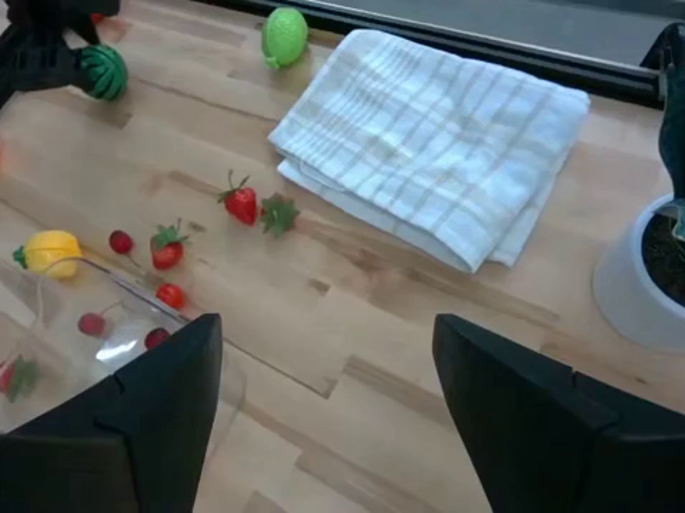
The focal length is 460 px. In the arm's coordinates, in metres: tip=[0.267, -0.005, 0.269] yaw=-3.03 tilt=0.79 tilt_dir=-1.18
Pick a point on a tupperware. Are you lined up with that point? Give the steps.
Tupperware: pixel (114, 342)
Spot straight below the gripper: (402, 413)
Error right in the image ≈ -0.263 m
Error up in the image ≈ 0.067 m
Image right, in the arm's axes = (cos(yaw), sin(yaw)) = (cos(-3.03), sin(-3.03)) = (-0.994, -0.111)
Image up, in the arm's axes = (-sin(yaw), cos(yaw)) = (0.111, -0.994)
Move = error right × image right + error up × image up = -0.263 × (-0.994, -0.111) + 0.067 × (0.111, -0.994) = (0.269, -0.037) m
Goal = tip + move = (0.267, -0.005) + (0.269, -0.037) = (0.536, -0.042) m
Length of the move = √(0.269² + (-0.037)²) = 0.272 m
Lined up (within 0.02 m)? 0.272 ≥ 0.02, so no
